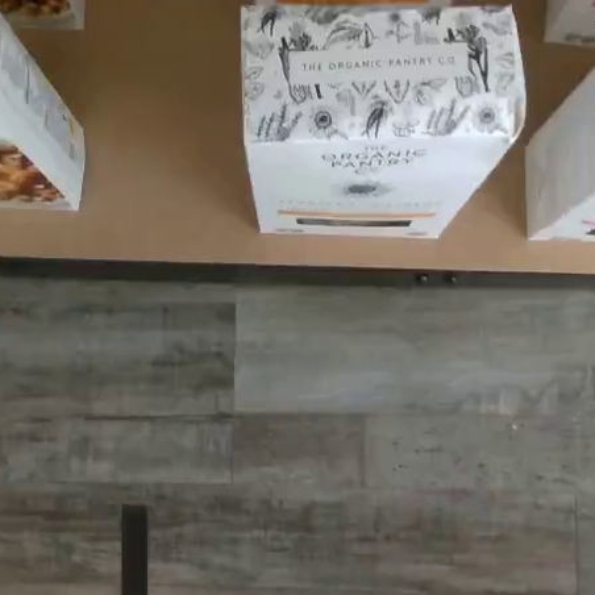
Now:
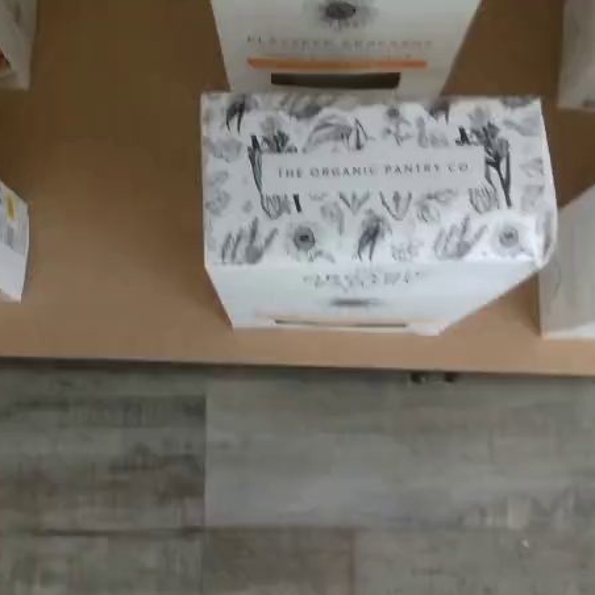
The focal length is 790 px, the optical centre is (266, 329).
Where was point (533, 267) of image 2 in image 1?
[508, 144]
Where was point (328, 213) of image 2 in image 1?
[342, 99]
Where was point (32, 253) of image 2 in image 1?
[87, 172]
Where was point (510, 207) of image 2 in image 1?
[487, 91]
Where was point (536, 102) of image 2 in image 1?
[508, 8]
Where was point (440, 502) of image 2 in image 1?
[440, 392]
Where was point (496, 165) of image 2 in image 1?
[477, 58]
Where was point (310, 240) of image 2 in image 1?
[327, 120]
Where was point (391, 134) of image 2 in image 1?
[393, 35]
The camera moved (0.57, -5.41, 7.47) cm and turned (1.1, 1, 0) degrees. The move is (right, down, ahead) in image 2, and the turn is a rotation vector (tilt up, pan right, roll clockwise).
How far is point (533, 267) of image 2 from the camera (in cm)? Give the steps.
Same point in image 1: (508, 144)
Lens distortion: small
Without the rotation = (508, 144) rotated by (-1.1, -1, 0) degrees = (492, 161)
Shift in y = 161 - 267 = -106 px
Pixels from centre = 161 - 329 = -168 px
Depth = (focal length * move down - pixels from centre * move ahead) / shift = (790 * (-5.41) - (-168) * 7.47) / (-106) = (-4273.9 - (-1254.96)) / (-106) = -3018.94 / (-106) = 28.5 cm
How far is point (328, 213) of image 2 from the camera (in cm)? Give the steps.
Same point in image 1: (342, 99)
Lens distortion: small
Without the rotation = (342, 99) rotated by (-1.1, -1, 0) degrees = (328, 116)
Shift in y = 116 - 213 = -97 px
Pixels from centre = 116 - 329 = -213 px
Depth = (focal length * move down - pixels from centre * move ahead) / shift = (790 * (-5.41) - (-213) * 7.47) / (-97) = (-4273.9 - (-1591.11)) / (-97) = -2682.79 / (-97) = 27.7 cm
